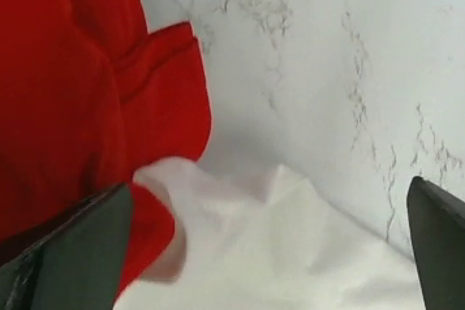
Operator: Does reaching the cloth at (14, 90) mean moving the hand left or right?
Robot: Left
